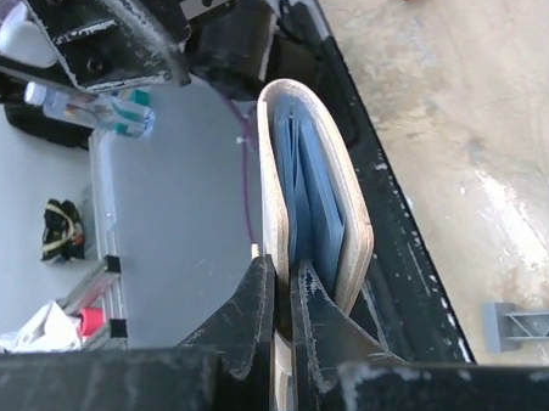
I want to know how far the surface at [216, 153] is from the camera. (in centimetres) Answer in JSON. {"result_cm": 62}
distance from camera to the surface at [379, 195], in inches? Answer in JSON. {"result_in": 17}
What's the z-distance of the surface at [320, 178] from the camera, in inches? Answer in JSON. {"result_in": 6}
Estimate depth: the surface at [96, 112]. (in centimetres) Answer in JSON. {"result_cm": 72}
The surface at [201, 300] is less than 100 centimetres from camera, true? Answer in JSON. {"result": true}
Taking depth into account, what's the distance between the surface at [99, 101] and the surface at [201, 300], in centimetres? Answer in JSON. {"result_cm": 34}
